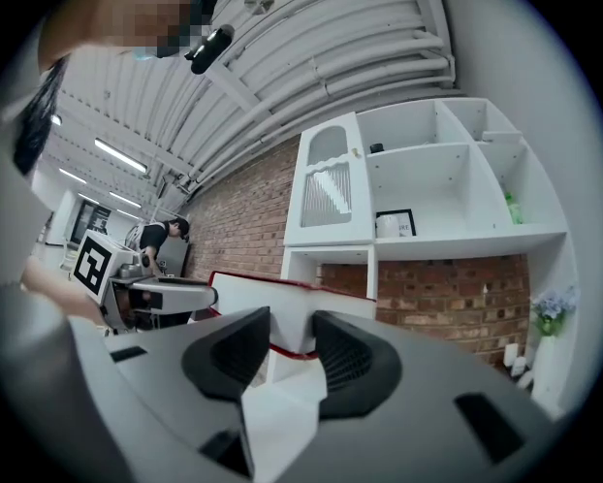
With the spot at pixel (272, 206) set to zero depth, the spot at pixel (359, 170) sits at -26.6 inches.
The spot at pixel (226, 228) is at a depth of 56.1 inches.
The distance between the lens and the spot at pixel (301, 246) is 19.2 inches.
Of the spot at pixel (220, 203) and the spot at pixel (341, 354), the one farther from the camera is the spot at pixel (220, 203).
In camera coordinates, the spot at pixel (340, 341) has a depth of 2.8 inches.
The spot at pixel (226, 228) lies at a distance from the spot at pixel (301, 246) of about 48.5 inches.
